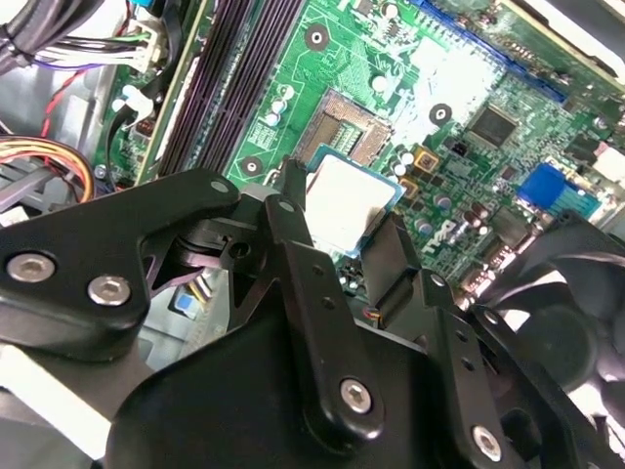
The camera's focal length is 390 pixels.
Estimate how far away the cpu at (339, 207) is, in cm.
15.6
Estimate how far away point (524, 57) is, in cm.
15.7
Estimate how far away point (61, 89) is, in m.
0.206
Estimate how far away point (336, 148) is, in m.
0.211
